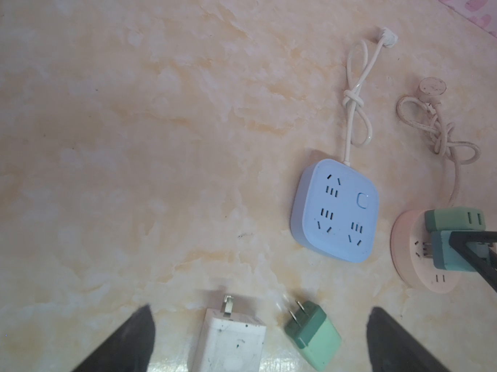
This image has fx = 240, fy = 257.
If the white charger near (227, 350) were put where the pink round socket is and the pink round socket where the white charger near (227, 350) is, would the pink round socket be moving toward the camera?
yes
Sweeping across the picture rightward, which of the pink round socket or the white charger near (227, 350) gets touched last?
the pink round socket
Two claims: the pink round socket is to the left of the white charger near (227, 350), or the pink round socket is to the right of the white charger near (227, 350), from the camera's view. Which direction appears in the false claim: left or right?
left
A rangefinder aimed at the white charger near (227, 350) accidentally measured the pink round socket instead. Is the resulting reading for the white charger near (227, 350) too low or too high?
too high
